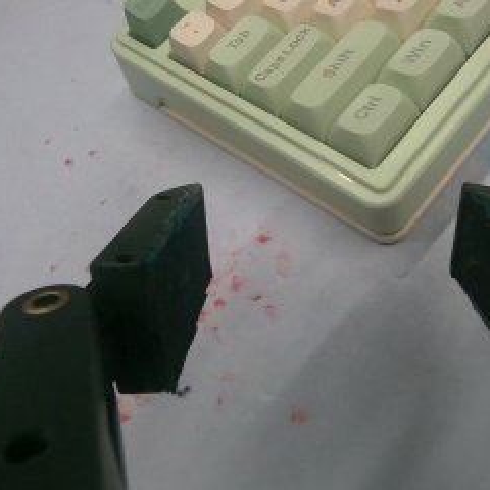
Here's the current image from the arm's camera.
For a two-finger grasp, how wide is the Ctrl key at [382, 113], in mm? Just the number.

22

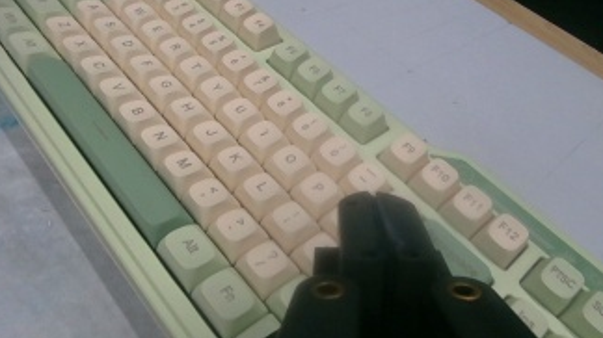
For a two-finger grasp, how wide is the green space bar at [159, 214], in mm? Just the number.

17

